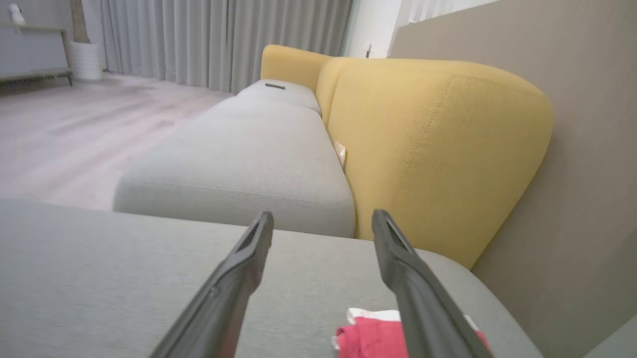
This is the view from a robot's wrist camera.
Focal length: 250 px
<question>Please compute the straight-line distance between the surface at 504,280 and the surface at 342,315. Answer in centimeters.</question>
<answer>around 49.9 cm</answer>
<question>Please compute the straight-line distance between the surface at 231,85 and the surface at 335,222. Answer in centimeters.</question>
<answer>around 335.9 cm</answer>
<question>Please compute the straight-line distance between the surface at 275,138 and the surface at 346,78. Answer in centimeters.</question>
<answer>around 61.8 cm</answer>
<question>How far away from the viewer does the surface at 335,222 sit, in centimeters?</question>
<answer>around 60.6 cm</answer>
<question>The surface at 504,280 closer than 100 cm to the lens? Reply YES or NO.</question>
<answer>YES</answer>
